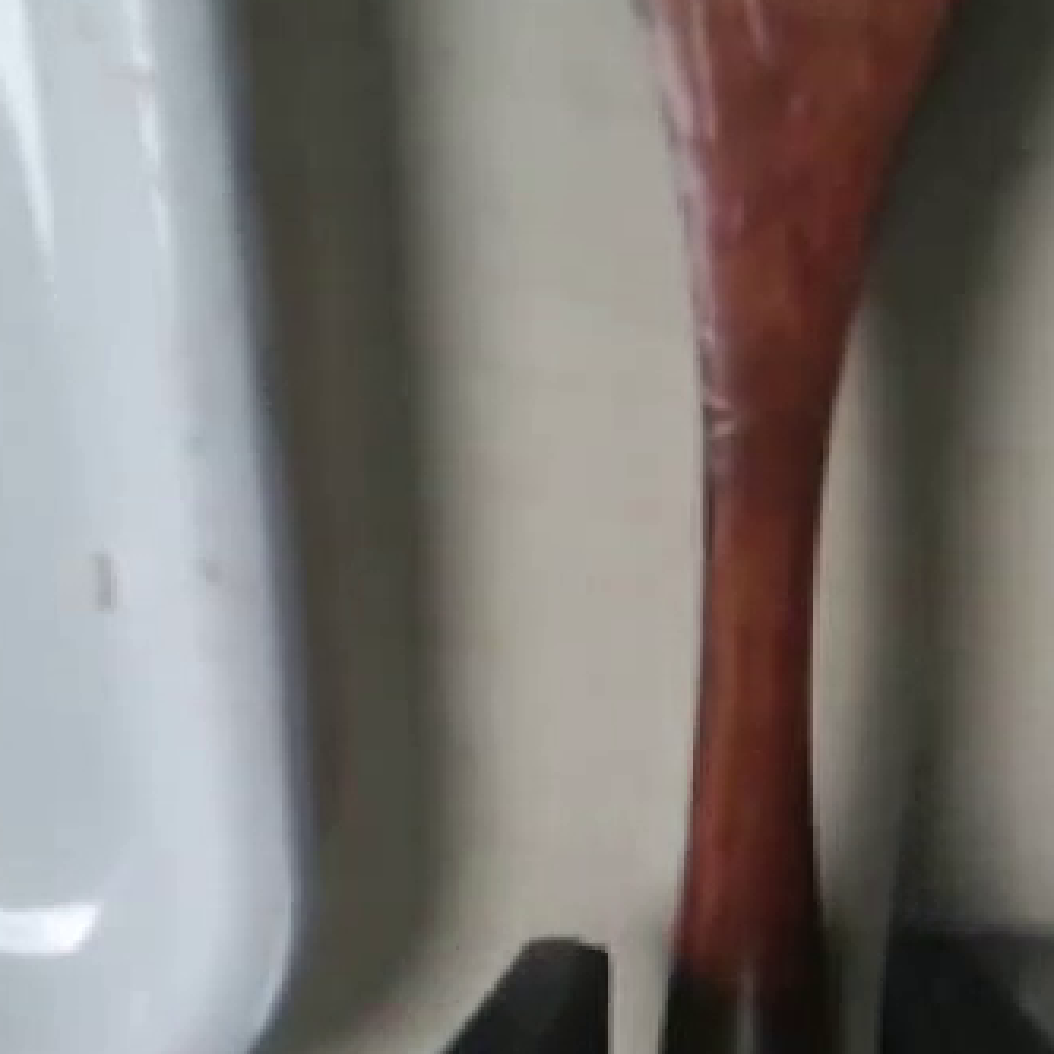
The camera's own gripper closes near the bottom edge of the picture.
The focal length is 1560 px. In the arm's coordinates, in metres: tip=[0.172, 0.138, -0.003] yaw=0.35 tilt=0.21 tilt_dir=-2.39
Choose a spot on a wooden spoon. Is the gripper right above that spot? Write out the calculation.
Wooden spoon: at (796, 42)
Going straight down, the gripper lands at: (751, 1049)
Error right in the image ≈ 0.000 m
Error up in the image ≈ 0.072 m
Image right, in the arm's axes = (cos(yaw), sin(yaw)) = (cos(0.35), sin(0.35)) = (0.939, 0.343)
Image up, in the arm's axes = (-sin(yaw), cos(yaw)) = (-0.343, 0.939)
Move = error right · image right + error up · image up = 0.000 · (0.939, 0.343) + 0.072 · (-0.343, 0.939) = (-0.025, 0.068) m
Target = tip + move = (0.172, 0.138) + (-0.025, 0.068) = (0.147, 0.206) m
Length of the move = √((-0.025)² + 0.068²) = 0.072 m
Lined up (within 0.02 m)? 0.072 ≥ 0.02, so no
